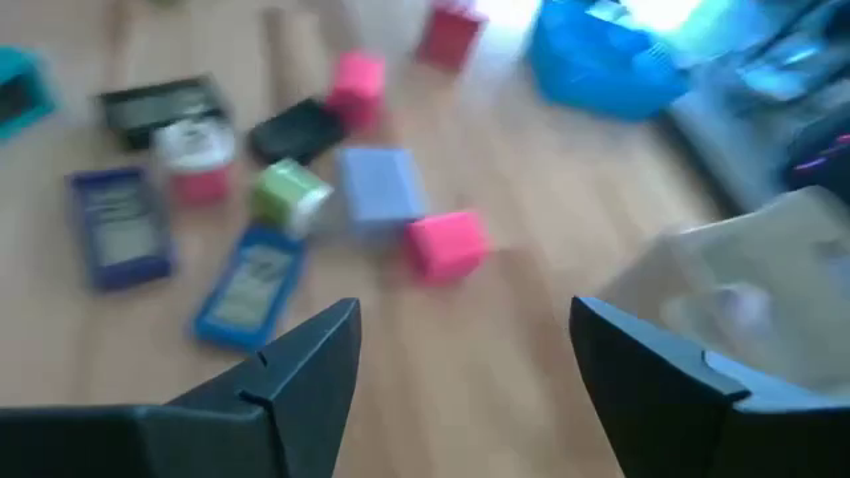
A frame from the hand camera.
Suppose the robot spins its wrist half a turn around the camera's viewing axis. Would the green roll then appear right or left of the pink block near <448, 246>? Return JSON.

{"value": "right"}

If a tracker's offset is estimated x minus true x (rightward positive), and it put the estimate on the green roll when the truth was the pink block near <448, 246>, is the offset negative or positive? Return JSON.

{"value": "negative"}

